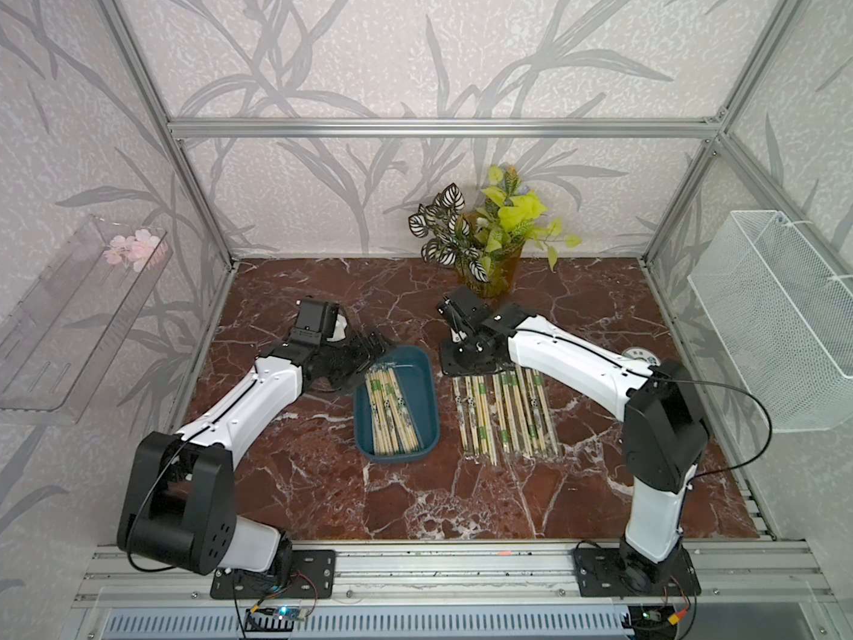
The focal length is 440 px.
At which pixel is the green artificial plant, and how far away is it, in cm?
(505, 217), 97.9 cm
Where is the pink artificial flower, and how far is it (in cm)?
(134, 251), 77.7 cm
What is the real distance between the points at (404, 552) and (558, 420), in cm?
39.9
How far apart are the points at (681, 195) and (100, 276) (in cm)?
125.4
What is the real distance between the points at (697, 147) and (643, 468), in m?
0.829
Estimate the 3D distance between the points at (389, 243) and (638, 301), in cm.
67.4
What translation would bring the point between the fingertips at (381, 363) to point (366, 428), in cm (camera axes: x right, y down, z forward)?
-3.4, 14.0, 3.9
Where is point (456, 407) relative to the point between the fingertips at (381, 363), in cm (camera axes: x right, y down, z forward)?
15.3, 10.4, 7.0
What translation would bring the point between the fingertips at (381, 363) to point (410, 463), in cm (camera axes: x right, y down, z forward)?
5.7, 19.8, 0.2
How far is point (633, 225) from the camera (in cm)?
119.8
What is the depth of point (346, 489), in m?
0.843
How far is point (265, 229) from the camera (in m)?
1.198
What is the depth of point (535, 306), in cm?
115.2
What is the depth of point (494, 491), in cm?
84.2
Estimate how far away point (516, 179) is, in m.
1.023
